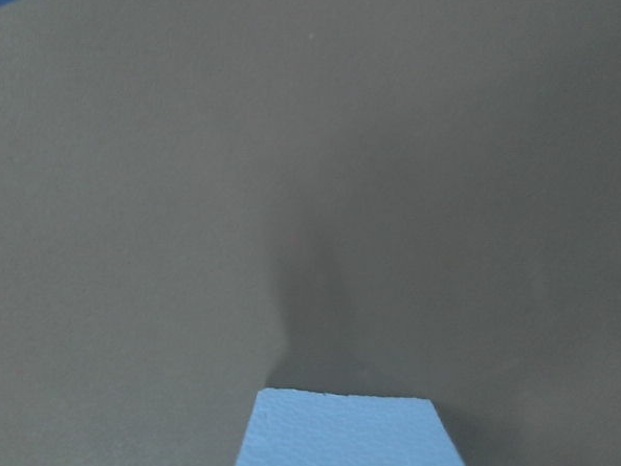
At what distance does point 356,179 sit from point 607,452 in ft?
0.430

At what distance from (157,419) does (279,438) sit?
2.39 inches

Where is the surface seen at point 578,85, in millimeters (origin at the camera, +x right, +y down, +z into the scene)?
(89, -49, 161)

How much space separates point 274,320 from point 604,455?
0.126 metres

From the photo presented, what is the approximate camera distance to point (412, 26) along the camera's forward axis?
161 mm

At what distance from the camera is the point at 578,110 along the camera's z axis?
16.2cm

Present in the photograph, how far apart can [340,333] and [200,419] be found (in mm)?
59

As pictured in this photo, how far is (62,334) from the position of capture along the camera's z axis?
0.174m

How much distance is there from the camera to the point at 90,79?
16.6 cm

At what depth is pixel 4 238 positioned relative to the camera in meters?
0.172

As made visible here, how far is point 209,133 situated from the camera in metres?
0.166

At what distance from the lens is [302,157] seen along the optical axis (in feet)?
0.544

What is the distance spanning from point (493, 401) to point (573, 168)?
85mm

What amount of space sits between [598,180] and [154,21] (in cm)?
15.9

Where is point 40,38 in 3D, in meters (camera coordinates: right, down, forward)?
(-0.092, -0.067, 0.165)

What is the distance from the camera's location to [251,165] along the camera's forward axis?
0.167 meters

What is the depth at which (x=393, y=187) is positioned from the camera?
0.166 metres

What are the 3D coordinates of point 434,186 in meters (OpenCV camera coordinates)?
(0.042, -0.016, 0.166)
